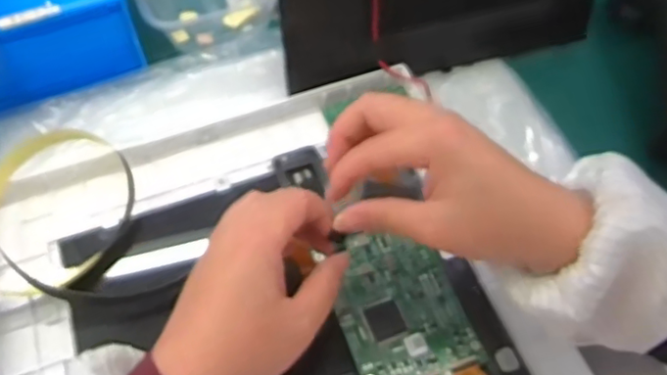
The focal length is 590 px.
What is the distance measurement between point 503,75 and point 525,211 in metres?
0.215

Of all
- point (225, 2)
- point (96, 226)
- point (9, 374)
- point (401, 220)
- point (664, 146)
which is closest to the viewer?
point (401, 220)

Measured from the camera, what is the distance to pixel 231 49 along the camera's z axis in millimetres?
434

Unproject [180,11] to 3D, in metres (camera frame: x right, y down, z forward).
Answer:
(-0.126, -0.146, 0.474)

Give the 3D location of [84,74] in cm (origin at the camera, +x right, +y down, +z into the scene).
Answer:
(-18.3, -8.3, 42.2)

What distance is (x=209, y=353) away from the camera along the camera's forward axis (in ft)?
0.820

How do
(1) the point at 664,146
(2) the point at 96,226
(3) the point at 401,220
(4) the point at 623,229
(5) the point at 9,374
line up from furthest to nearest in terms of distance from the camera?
(1) the point at 664,146
(2) the point at 96,226
(5) the point at 9,374
(3) the point at 401,220
(4) the point at 623,229

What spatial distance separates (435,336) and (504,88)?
0.660 ft

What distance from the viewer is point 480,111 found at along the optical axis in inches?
17.24

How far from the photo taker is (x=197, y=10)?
47.7 cm

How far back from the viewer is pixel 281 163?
15.75 inches

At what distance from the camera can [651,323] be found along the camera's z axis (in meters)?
0.275

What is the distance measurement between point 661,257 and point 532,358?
0.376 feet

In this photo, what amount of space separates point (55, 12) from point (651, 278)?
1.186 ft

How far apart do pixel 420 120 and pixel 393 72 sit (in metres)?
0.162

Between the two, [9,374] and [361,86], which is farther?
[361,86]

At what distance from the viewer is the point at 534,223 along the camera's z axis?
26.5cm

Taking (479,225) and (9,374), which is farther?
(9,374)

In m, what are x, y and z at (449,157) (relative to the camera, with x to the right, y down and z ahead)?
(0.051, -0.014, 0.265)

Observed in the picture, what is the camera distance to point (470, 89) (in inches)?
17.61

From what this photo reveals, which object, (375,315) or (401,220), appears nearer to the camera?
(401,220)

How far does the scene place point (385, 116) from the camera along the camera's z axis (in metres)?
0.287

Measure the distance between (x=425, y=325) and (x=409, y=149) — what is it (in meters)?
0.124
